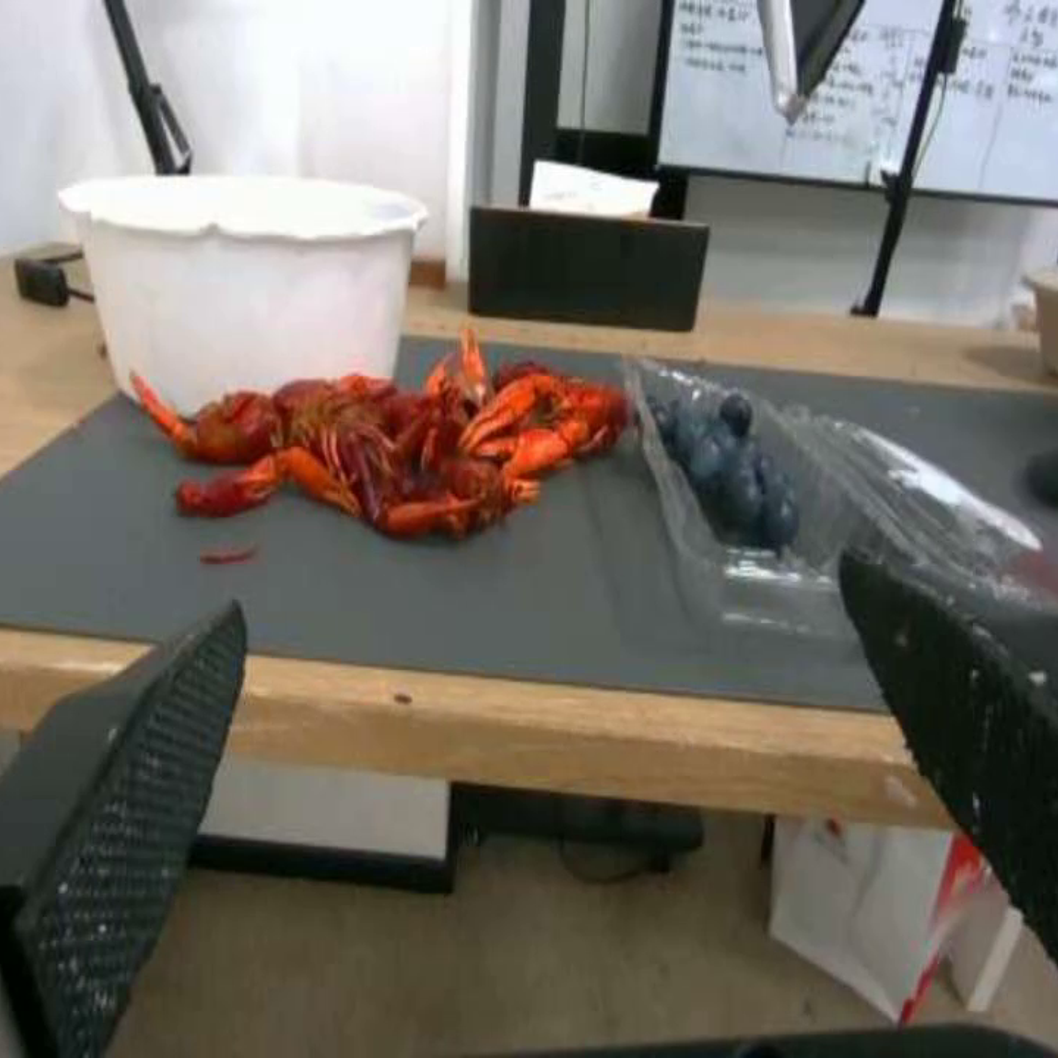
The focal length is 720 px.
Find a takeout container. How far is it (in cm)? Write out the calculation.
Position in the image: (231, 281)
Opposite edges: (96, 295), (404, 295)
Apparent size = 404 - 96 = 308 px
Real size ~ 18.3 cm
Distance from the camera = focal length * real size / apparent size = 720 * 18.3 / 308 = 42.8 cm
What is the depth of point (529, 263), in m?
0.69
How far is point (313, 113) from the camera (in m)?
0.80
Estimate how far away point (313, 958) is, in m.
1.07
